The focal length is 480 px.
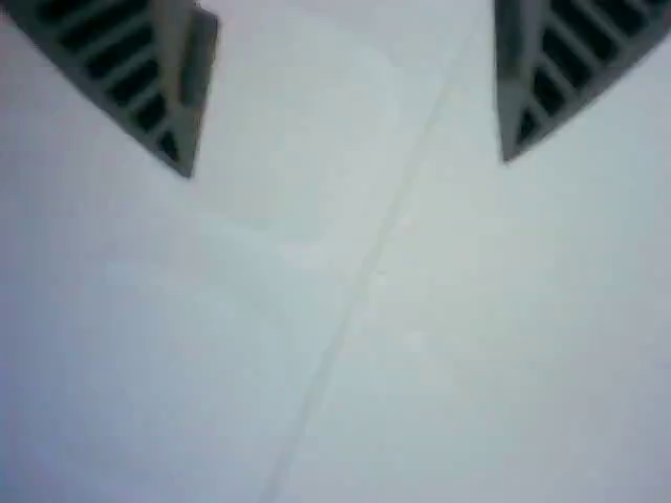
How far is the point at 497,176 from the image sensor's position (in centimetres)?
24.3

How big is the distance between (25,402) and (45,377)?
0.015 metres

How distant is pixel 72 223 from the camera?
0.230 meters

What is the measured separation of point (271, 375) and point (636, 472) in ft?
0.628

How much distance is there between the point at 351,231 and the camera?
0.781 feet

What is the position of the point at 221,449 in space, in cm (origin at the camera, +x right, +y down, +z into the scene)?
(-4.9, 9.8, 23.0)

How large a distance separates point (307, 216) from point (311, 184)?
0.016 m

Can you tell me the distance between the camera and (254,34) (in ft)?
0.784

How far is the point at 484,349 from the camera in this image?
0.239m

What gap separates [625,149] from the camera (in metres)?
0.248

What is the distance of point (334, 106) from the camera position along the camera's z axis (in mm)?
240

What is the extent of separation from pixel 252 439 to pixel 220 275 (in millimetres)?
81

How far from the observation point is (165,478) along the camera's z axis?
228mm

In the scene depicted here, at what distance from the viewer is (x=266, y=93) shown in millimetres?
238

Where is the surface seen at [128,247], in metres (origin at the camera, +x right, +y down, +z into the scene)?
(-0.095, 0.001, 0.232)

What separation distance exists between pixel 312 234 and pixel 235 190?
0.044 metres

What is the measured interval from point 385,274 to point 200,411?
11.2 cm

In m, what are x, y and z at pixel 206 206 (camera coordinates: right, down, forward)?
(-0.058, -0.019, 0.235)
